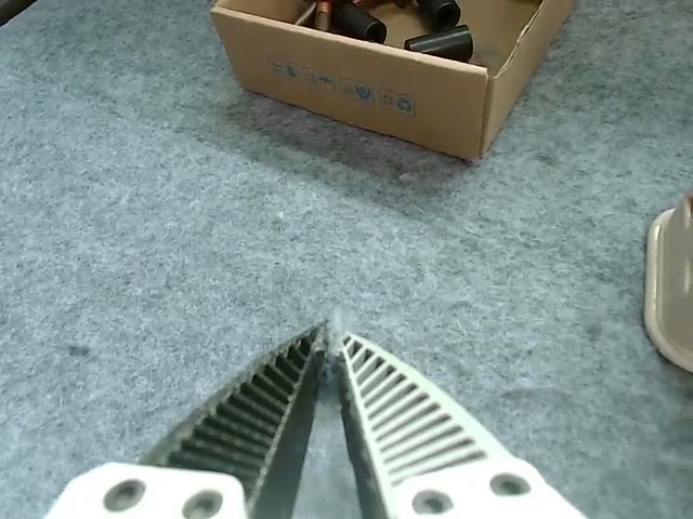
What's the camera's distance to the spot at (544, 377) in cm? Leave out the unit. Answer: 18
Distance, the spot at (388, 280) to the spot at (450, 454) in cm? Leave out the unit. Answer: 13
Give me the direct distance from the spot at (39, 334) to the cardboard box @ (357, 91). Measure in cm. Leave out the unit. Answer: 19
